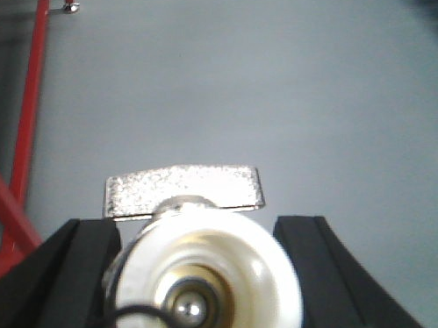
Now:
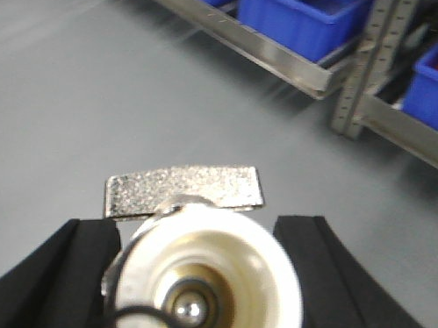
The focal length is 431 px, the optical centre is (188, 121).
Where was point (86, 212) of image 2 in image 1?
[87, 211]
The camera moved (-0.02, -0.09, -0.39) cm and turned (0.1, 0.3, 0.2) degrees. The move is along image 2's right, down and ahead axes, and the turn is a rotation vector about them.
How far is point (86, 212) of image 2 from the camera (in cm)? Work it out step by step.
Same point in image 1: (87, 211)
Lens distortion: small
Without the rotation = (87, 211) rotated by (-0.1, -0.3, -0.2) degrees = (85, 212)
Shift in x = 85 - 86 = -1 px, too small to triangulate
Depth by eye ≈ 135.4 cm
